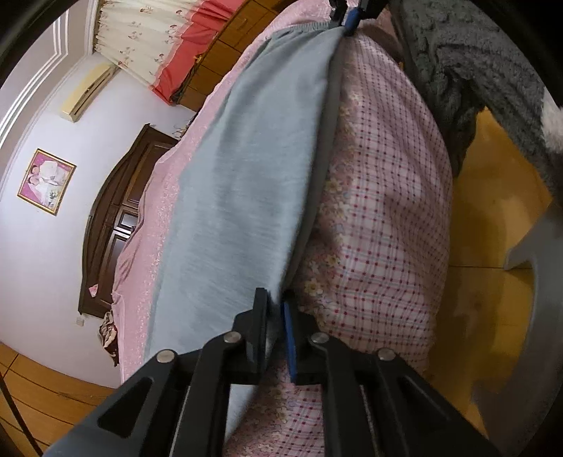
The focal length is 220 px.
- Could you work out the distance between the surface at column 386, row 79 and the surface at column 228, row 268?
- 0.232 m
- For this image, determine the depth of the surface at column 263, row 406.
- 0.105 m
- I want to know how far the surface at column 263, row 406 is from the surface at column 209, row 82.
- 2.556 m
